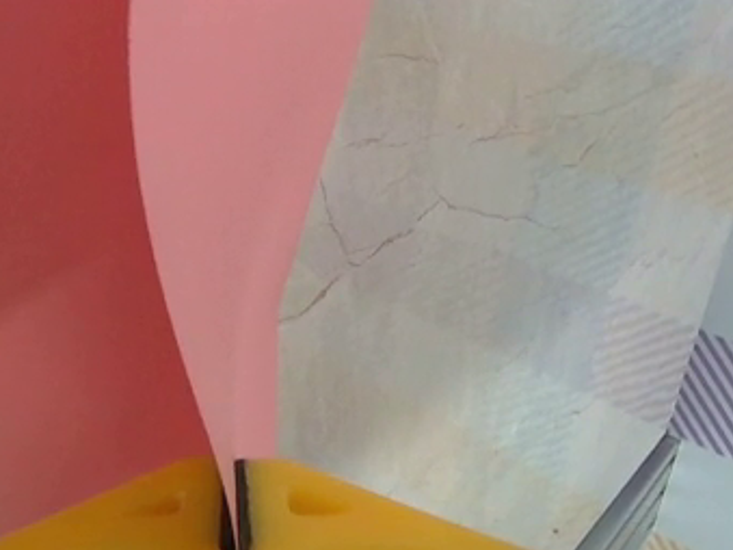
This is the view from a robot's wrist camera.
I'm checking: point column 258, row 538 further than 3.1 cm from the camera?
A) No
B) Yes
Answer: B
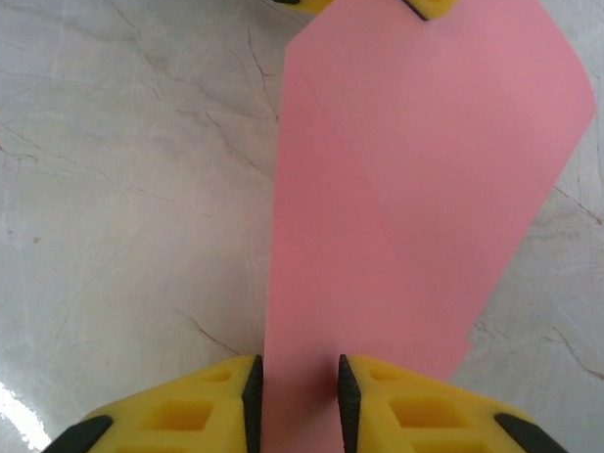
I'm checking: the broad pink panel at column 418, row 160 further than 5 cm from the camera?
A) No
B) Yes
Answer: B
